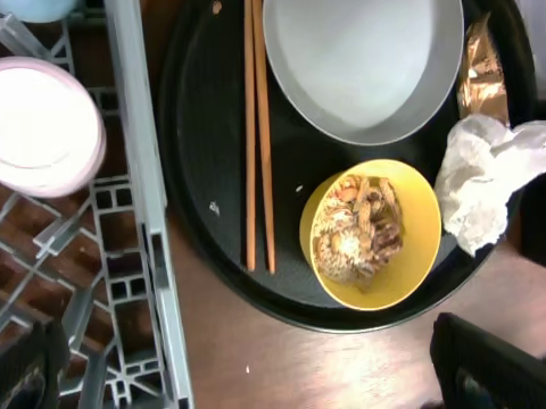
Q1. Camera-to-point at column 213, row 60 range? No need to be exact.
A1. Around 28 centimeters.

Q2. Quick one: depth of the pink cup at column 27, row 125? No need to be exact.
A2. Around 16 centimeters.

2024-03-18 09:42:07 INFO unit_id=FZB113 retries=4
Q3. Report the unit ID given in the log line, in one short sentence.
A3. The unit ID is FZB113.

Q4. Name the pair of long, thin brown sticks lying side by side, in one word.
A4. Chopsticks

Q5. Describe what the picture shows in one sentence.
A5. A round black tray on a brown surface holds a grey bowl, a yellow cup with scraps in it, two thin sticks and crumpled wrappers, next to a grey plastic rack with a pale pink item on it.

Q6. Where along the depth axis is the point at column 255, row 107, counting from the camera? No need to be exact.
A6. Around 30 centimeters.

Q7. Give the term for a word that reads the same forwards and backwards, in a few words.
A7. A palindrome

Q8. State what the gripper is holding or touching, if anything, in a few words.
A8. Nothing

